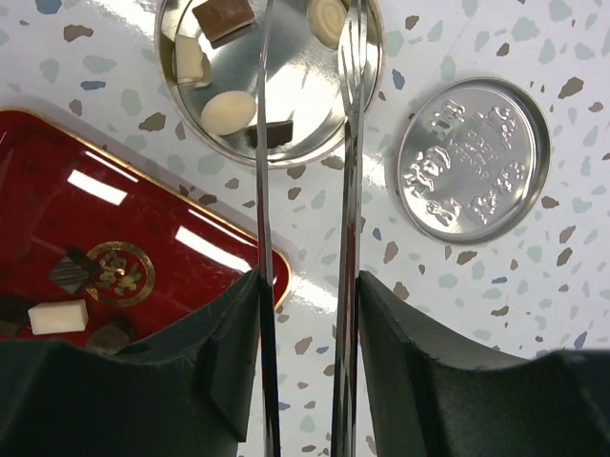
In this image, the depth of point <191, 251> is roughly 30.0 centimetres.
Of point <565, 280> and point <422, 38>, the one sitting further away is point <565, 280>.
Given point <183, 54> and point <390, 336>, the farther one from the lens is point <183, 54>.
The photo places point <56, 33> at a depth of 25.0 centimetres.
Relative to the camera, point <326, 24> sits at a depth of 25.8 centimetres.
Point <390, 336> lies at a distance from point <565, 280> of about 36.6 centimetres.
